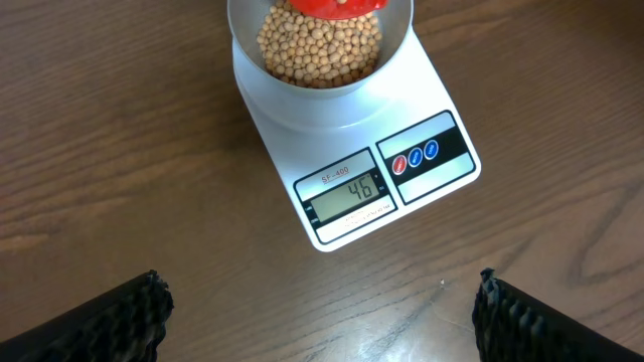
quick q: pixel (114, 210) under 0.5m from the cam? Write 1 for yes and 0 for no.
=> 1
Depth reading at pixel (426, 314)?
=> About 0.263m.
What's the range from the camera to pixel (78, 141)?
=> Pixel (78, 141) sits about 0.279m away.
